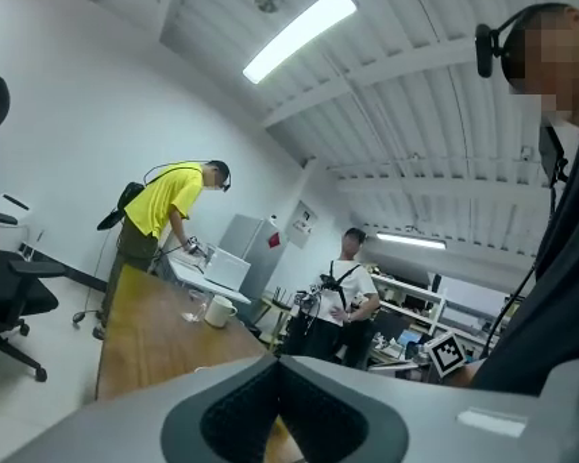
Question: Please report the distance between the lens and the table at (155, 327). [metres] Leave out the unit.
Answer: 0.48

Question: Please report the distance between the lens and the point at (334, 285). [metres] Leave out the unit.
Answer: 1.57

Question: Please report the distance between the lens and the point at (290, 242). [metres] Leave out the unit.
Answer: 2.85

